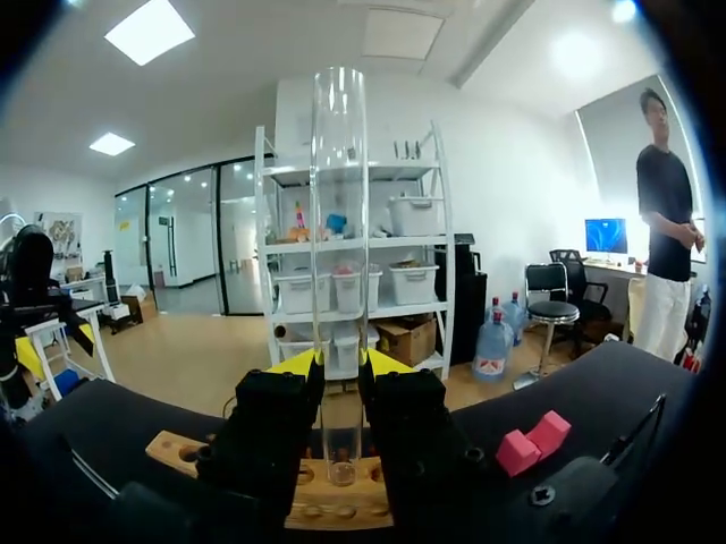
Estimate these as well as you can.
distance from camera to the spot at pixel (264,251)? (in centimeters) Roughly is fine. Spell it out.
One hundred thirty-three centimetres
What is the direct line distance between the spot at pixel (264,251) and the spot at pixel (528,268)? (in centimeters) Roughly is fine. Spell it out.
One hundred sixty-two centimetres
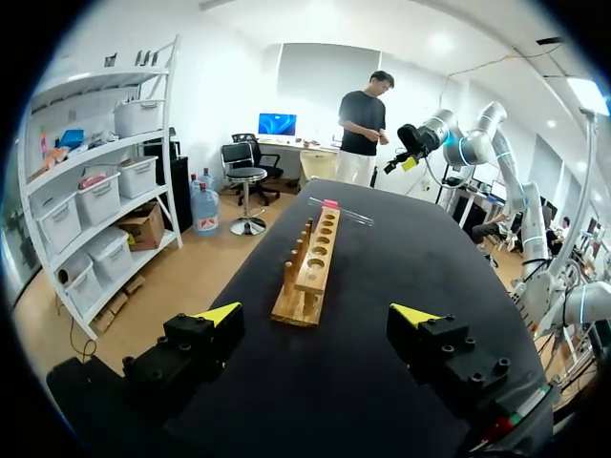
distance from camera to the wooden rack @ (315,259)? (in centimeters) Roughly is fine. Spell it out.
Twenty-seven centimetres
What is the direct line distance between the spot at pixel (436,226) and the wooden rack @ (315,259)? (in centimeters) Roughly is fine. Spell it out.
Sixty-one centimetres
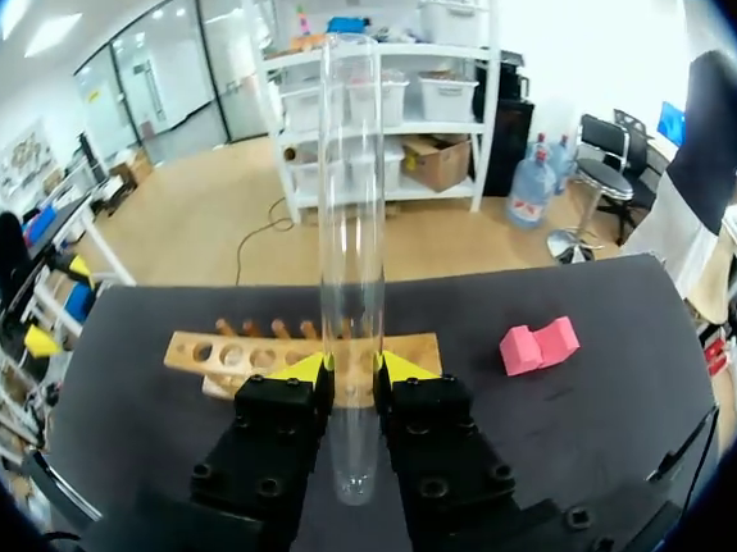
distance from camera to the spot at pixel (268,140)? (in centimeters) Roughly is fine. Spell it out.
Two hundred seventy-two centimetres
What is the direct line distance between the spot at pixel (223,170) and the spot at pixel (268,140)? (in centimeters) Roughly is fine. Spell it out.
Seventy-three centimetres
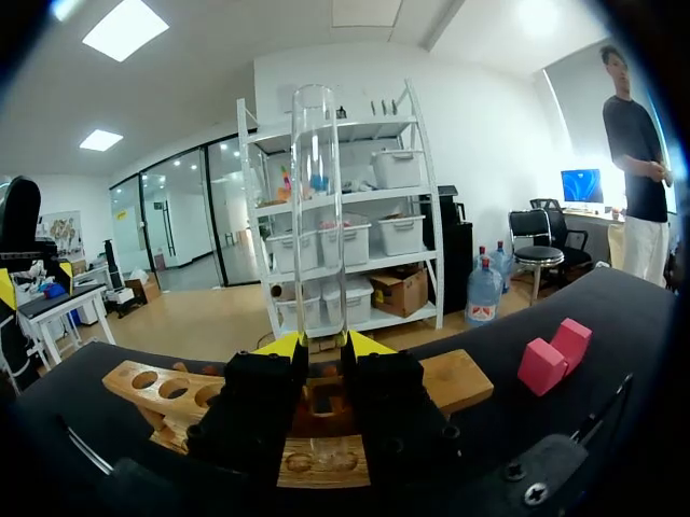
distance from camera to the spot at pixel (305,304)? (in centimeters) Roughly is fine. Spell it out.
Ten centimetres
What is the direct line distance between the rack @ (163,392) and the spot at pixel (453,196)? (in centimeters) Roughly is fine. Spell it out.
One hundred ninety-eight centimetres
